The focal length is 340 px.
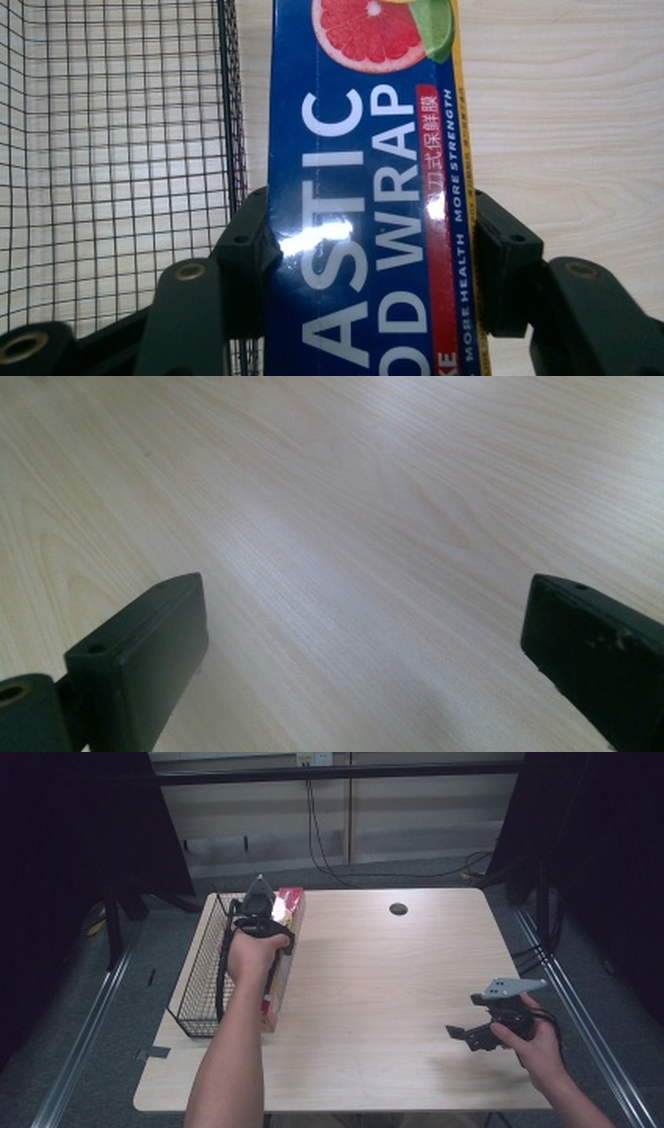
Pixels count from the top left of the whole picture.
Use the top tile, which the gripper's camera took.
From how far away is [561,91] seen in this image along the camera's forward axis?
0.938ft

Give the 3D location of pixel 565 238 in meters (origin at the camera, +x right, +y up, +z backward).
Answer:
(0.191, -0.041, -0.276)

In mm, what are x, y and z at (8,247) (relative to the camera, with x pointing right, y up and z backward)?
(-217, -39, -227)

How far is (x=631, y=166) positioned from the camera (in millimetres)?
288

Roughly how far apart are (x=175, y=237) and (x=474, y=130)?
0.24 metres

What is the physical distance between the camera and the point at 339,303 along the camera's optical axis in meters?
0.08

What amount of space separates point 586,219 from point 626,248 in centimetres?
4.3

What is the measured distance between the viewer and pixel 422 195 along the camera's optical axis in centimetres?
8.0

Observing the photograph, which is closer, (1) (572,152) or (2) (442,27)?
(2) (442,27)

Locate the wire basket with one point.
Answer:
(118, 157)

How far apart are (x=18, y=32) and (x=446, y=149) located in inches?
12.19

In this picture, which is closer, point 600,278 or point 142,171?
point 600,278

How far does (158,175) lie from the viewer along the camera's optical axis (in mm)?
242

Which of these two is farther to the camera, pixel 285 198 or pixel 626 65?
pixel 626 65

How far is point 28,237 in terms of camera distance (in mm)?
228

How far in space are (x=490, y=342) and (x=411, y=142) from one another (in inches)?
9.63

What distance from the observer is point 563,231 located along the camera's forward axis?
0.906 ft

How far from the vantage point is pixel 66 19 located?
24.3cm
